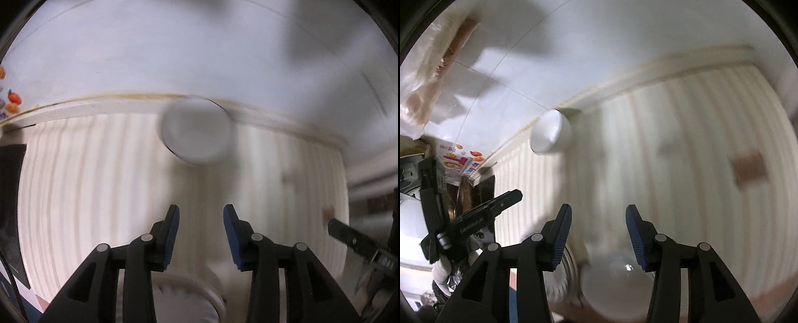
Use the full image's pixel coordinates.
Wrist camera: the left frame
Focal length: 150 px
> Distance of the spot at pixel <98, 269> from the lens?
approx. 4.6 cm
> Is the distance from the camera to the cream ribbed mat at pixel <99, 186> smaller than the distance from the camera to the spot at pixel <216, 38>? Reply YES or NO.
NO
> Does the spot at pixel <210, 219> or the white wall at pixel <173, 49> sit farther from the camera?
the spot at pixel <210, 219>
> Depth estimate for the spot at pixel <219, 200>, please.
approx. 26.0 cm
> So how far is the cream ribbed mat at pixel <99, 186> from the spot at pixel <219, 200>?
approx. 21.3 cm
> Can you estimate how far the spot at pixel <274, 92> is from the spot at pixel <216, 38>?
approx. 16.0 cm
> Which one's nearer, the spot at pixel <274, 92> or the spot at pixel <313, 179>?
the spot at pixel <274, 92>
> What depth does the camera see the spot at pixel <149, 53> at?
approx. 18.0 cm
